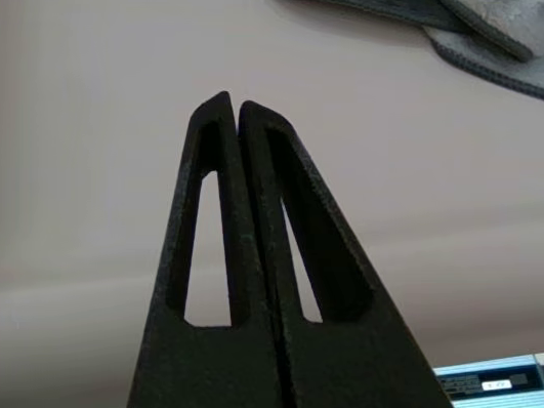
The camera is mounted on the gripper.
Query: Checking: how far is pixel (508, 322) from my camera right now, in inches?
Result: 10.5 inches
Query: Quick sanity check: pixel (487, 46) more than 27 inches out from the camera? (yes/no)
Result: no
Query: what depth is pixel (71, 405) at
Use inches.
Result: 10.0 inches
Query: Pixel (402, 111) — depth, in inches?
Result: 11.3 inches
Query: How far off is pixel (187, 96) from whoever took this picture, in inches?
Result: 11.2 inches
